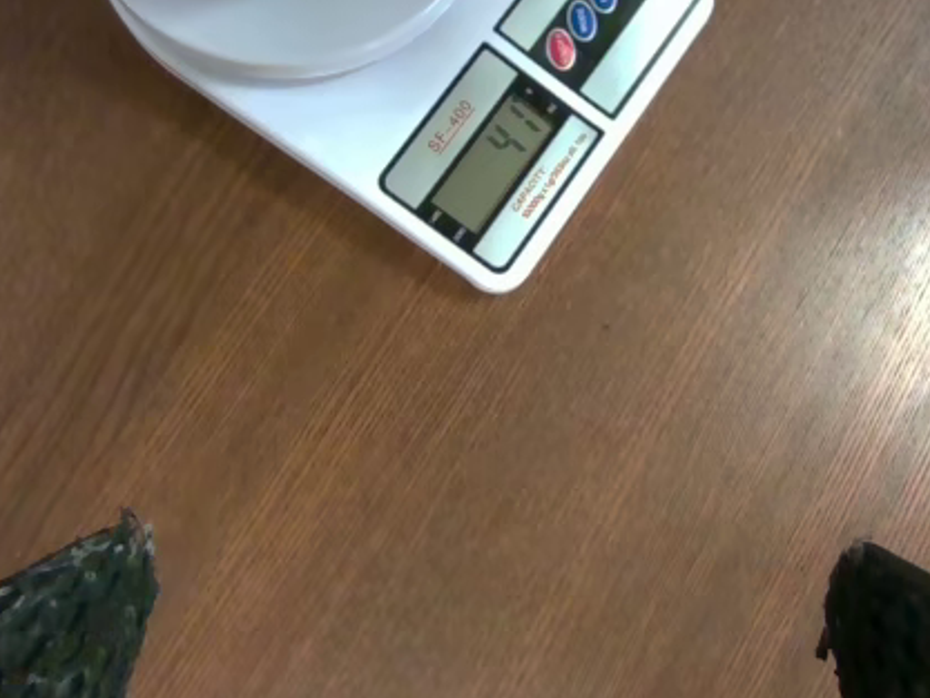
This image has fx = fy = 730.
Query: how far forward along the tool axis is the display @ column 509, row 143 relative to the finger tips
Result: 19.5 centimeters or so.
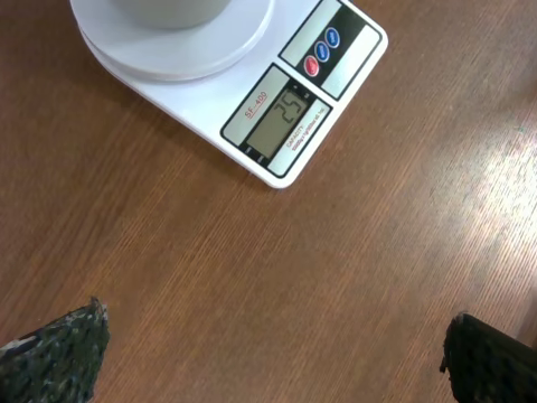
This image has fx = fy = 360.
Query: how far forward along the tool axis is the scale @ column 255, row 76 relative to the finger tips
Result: 20.6 centimeters or so.
